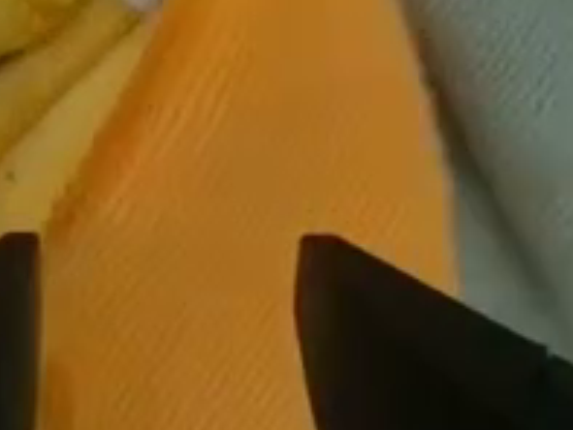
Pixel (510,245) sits 0.172m from the camera.
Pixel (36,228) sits 0.163m from the camera.
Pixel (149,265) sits 0.140m from the camera.
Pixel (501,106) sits 0.157m from the camera.
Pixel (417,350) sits 0.081m from the camera.
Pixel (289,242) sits 0.144m from the camera.
